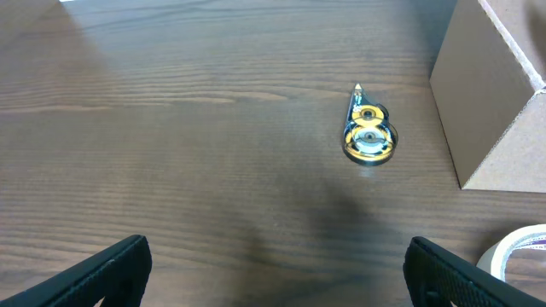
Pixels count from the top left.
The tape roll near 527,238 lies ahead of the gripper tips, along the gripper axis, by 0.058 m.
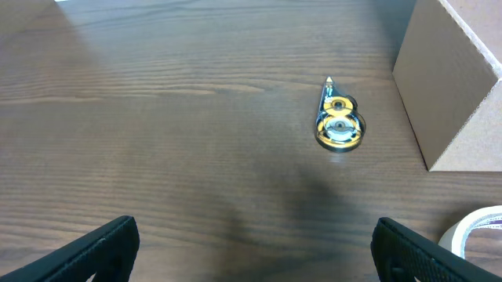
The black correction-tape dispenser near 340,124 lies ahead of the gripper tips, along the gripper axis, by 0.157 m.
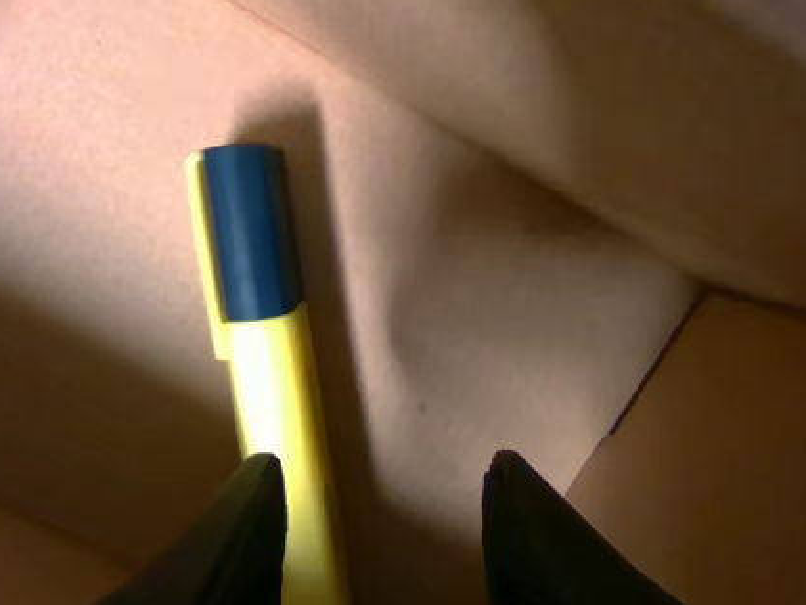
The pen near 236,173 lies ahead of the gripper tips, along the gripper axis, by 0.050 m.
